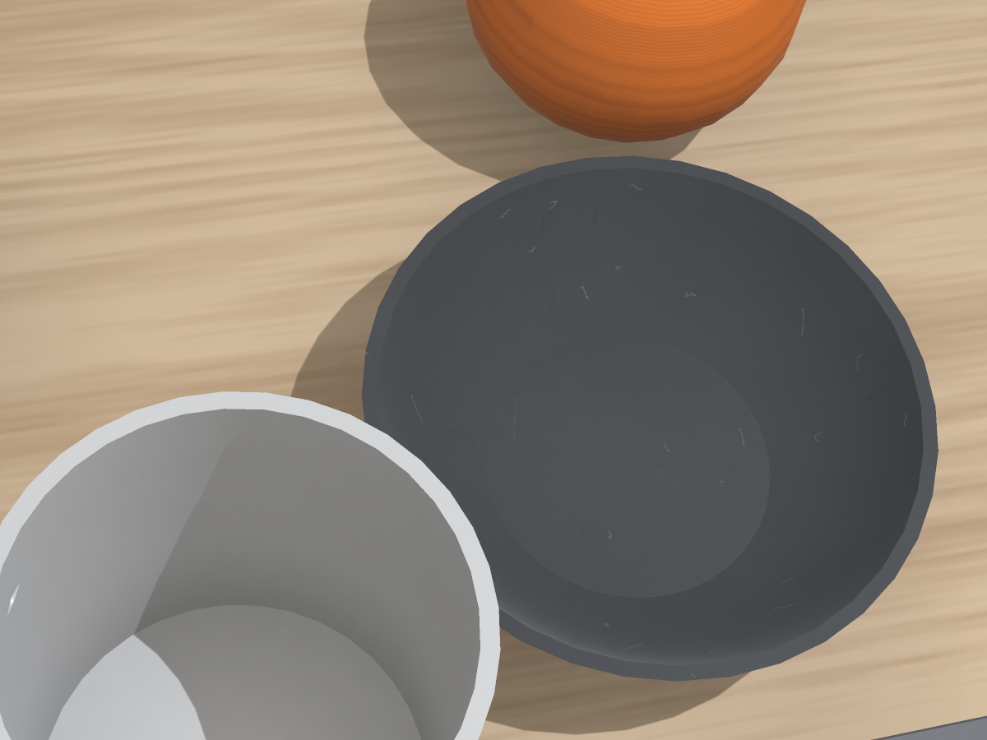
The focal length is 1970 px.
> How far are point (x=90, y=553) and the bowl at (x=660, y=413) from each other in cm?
Best guess: 13 cm.
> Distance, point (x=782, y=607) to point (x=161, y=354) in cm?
The distance is about 14 cm.
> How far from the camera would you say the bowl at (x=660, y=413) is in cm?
Around 41 cm.
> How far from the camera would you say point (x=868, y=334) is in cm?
Close to 40 cm.
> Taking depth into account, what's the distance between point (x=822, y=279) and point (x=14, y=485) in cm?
Around 17 cm, point to point.
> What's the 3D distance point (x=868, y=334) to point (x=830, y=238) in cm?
approx 2 cm
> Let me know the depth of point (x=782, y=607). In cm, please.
Around 38 cm.
